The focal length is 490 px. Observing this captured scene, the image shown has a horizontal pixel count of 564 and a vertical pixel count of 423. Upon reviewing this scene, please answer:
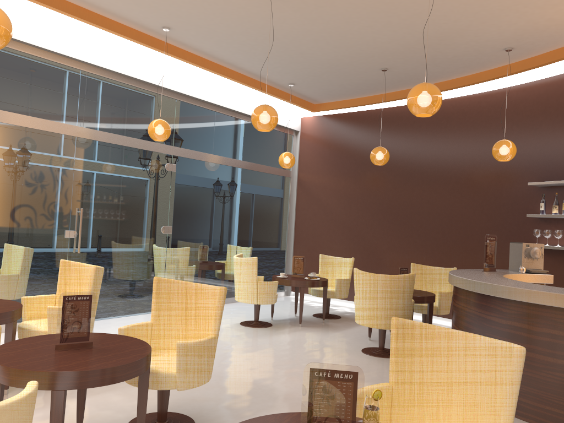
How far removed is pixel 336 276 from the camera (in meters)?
8.46

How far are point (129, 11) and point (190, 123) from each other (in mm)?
2340

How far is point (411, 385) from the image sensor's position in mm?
2576

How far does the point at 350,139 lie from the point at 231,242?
3099 mm

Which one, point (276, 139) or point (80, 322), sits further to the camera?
point (276, 139)

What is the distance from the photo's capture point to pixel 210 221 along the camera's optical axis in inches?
335

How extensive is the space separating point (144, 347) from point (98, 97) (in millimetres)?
4770

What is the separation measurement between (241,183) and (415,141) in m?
3.24

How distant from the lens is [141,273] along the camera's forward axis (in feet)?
24.3

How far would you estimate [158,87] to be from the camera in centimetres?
755

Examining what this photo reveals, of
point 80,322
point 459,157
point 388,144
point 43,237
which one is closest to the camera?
point 80,322

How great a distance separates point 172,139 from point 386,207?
4043 millimetres

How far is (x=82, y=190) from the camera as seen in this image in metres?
6.61

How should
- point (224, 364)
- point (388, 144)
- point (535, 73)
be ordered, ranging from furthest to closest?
1. point (388, 144)
2. point (535, 73)
3. point (224, 364)

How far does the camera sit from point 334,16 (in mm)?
5831

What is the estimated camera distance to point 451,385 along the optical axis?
2500 millimetres

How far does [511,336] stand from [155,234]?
17.5 ft

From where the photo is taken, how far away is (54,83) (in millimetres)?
6259

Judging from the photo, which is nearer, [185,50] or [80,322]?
[80,322]

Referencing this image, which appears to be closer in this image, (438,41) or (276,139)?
(438,41)

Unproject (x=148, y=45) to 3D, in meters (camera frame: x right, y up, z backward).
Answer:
(-1.84, 2.29, -6.77)

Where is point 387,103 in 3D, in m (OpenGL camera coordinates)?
(1.98, 2.02, -9.18)

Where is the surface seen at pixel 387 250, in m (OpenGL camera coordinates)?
(1.94, -0.72, -8.98)
